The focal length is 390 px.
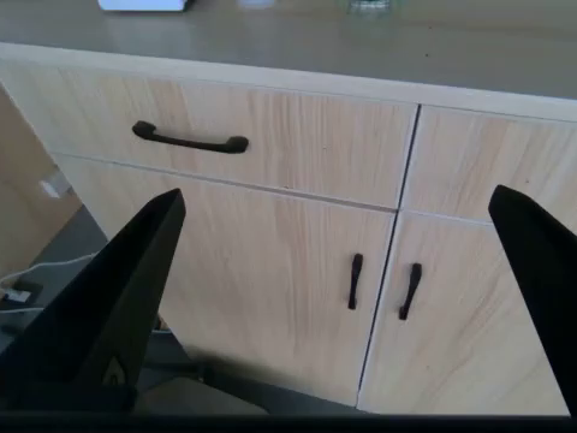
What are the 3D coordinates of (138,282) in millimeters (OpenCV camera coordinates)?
(-33, 15, 90)

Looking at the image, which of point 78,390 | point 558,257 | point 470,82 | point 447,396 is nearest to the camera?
point 78,390

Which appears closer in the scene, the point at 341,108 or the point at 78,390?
the point at 78,390

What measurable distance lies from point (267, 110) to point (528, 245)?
30.9 cm

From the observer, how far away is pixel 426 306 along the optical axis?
1.942 ft

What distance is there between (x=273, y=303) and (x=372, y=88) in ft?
1.638

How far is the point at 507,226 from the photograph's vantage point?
0.104 metres

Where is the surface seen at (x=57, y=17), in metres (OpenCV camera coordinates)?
(-0.237, -0.204, 0.418)

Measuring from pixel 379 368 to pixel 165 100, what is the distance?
0.728 metres

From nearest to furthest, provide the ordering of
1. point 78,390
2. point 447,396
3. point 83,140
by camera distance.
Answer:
point 78,390 → point 83,140 → point 447,396

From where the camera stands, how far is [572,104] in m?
0.298

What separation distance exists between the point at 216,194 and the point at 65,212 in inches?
49.66

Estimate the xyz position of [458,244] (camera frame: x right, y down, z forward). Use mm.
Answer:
(203, 34, 461)

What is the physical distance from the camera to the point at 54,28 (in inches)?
15.94

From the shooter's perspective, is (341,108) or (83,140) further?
(83,140)

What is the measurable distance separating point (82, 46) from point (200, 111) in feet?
0.399

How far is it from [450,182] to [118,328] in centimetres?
37.1

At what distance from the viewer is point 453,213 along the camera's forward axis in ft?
1.387

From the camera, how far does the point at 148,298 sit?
0.095 metres

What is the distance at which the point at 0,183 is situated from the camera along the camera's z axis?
4.226 ft

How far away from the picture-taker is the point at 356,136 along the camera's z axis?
373 millimetres

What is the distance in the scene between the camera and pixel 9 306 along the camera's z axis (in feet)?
4.431

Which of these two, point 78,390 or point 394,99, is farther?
point 394,99
